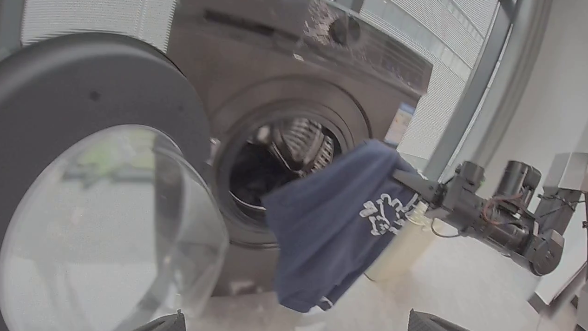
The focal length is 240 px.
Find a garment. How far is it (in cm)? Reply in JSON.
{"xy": [334, 221], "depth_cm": 35.6}
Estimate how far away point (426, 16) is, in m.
1.224
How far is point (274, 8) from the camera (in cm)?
33.4
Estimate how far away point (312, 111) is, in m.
0.483
